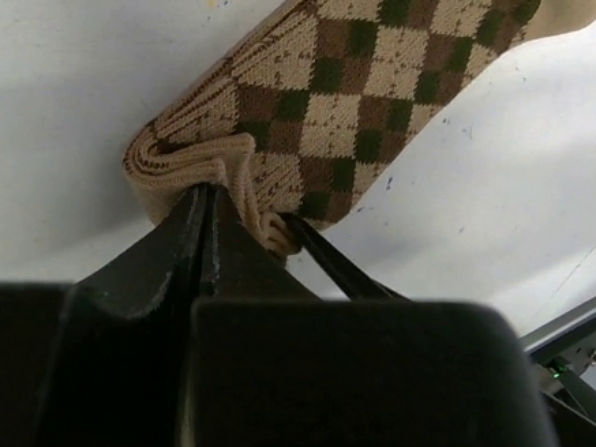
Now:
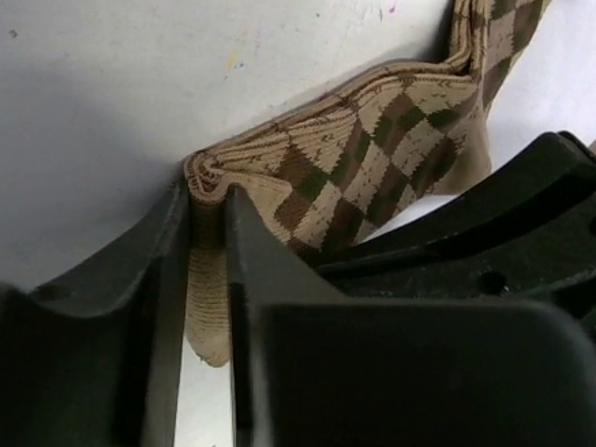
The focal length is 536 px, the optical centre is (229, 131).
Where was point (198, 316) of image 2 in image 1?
hidden
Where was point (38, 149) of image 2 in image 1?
[13, 112]
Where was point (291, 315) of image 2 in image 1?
on the gripper
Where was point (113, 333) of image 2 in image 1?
on the gripper
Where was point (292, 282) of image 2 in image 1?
on the gripper
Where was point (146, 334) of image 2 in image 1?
on the gripper
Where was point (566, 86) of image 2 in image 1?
out of view
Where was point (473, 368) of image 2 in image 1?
on the gripper
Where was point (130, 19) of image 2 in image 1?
out of view
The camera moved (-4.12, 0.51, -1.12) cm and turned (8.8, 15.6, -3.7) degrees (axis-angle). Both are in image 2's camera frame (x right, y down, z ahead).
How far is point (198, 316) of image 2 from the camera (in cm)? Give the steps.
In image 1: hidden, so can't triangulate
Estimated depth ≈ 16.9 cm
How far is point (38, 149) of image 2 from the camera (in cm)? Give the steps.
In image 1: (13, 112)
Lens distortion: small
With the camera's turn undone = (13, 112) rotated by (-8.8, -15.6, 3.7) degrees = (-186, 177)
Shift in x = -186 - 38 = -224 px
Pixels from centre = -186 - 229 = -415 px
Depth = (focal length · move right - pixels from centre · move ahead) / shift = (536 · (-4.12) - (-415) · (-1.12)) / (-224) = (-2208.32 - 464.8) / (-224) = -2673.12 / (-224) = 11.9 cm
